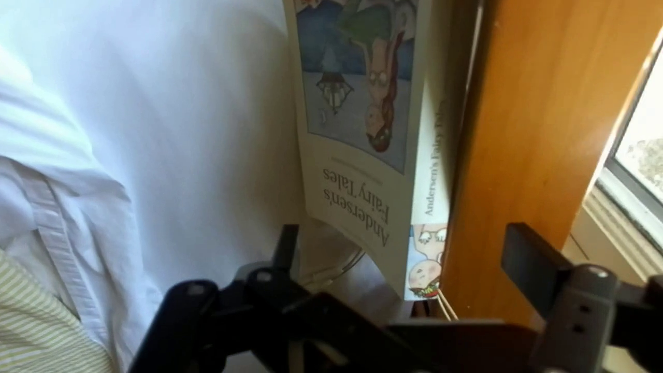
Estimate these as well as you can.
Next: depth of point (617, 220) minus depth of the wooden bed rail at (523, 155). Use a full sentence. The distance from the camera to point (617, 220) exceeds that to the wooden bed rail at (523, 155) by 17.3 cm.
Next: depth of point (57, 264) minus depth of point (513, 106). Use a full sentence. The distance from the camera to point (57, 264) exceeds that to point (513, 106) by 19.6 cm.
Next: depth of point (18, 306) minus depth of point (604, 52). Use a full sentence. The distance from the camera to point (18, 306) exceeds that to point (604, 52) by 21.1 cm.
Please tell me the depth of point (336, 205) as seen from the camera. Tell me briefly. The depth of point (336, 205) is 27.1 cm.
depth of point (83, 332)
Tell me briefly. The z-distance from the camera to point (83, 332) is 41.4 cm.
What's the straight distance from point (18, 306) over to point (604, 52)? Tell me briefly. From point (18, 306) to point (604, 52) it is 47.4 cm.
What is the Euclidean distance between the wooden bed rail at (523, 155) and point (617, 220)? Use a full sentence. Measured in 3D, the distance from the wooden bed rail at (523, 155) to point (617, 220) is 24.7 cm.
